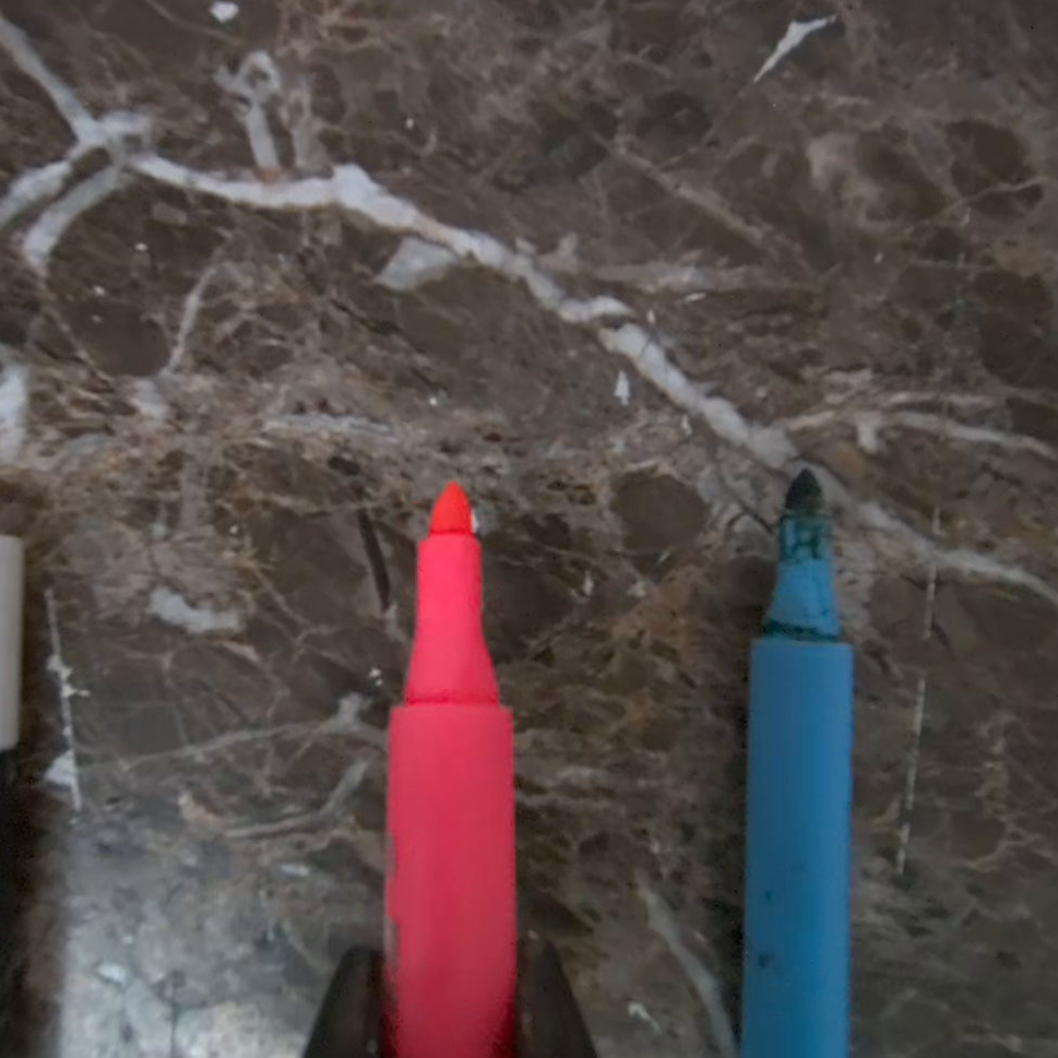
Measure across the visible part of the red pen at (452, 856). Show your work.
Real span: about 1.4 cm
Edges: (389, 856), (514, 857)
Span in the image = sqrt((514 - 389)^2 + (857 - 856)^2) = 125 px
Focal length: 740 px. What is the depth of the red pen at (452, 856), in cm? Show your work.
Depth = focal length * real span / span in the image = 740 * 1.4 / 125 = 8.3 cm
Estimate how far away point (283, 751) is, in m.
0.123
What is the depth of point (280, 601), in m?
0.125
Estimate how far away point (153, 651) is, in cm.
12.4
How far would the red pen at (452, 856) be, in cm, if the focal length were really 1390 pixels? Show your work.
Depth = focal length * real span / span in the image = 1390 * 1.4 / 125 = 15.6 cm
